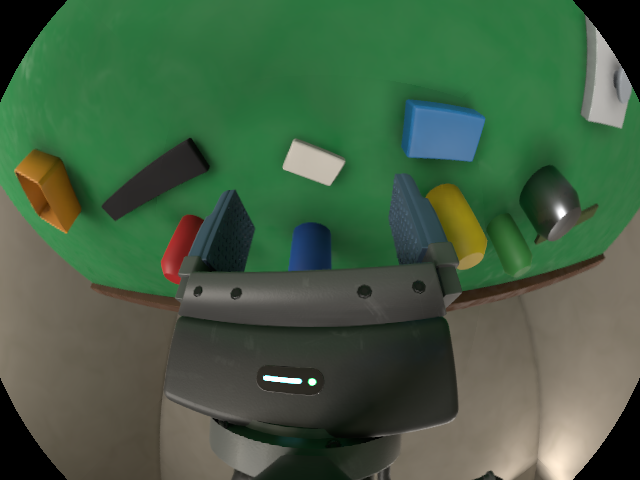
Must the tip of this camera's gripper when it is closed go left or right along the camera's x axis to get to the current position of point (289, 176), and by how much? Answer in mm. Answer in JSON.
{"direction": "left", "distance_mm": 22}

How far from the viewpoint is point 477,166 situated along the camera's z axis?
0.137m

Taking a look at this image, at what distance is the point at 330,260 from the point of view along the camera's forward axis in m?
0.192

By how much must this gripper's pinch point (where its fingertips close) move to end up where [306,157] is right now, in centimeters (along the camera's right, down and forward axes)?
(-0.7, -3.4, 1.0)

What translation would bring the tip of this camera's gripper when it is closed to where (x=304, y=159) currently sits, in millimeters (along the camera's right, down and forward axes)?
(-8, -33, 11)

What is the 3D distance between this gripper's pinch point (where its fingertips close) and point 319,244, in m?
0.066

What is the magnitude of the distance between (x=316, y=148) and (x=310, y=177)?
24 mm

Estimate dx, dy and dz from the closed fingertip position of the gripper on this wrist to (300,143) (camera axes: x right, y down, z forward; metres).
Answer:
(-0.010, -0.042, 0.002)

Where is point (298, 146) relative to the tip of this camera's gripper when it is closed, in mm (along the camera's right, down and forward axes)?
(-12, -40, 3)

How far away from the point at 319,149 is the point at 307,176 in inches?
0.94

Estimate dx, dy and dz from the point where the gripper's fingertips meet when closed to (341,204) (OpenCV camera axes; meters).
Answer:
(0.022, -0.008, 0.054)

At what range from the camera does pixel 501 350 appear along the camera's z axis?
4.440 ft

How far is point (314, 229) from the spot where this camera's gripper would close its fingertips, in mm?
70

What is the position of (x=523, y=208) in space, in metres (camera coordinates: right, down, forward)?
(0.228, -0.035, 0.154)

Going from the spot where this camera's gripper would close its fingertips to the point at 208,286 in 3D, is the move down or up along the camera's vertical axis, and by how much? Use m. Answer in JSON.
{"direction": "down", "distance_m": 0.041}

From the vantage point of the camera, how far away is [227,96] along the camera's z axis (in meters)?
0.105

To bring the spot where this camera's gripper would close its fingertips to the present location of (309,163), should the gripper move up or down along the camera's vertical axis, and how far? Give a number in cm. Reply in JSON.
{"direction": "up", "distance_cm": 3.1}

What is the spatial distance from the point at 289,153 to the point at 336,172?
0.121 feet

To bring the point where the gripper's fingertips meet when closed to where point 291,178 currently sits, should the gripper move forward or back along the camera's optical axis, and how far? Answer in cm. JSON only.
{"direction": "forward", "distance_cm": 3.3}

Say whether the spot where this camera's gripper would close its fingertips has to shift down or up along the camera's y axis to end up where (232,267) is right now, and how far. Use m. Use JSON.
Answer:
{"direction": "down", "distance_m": 0.039}
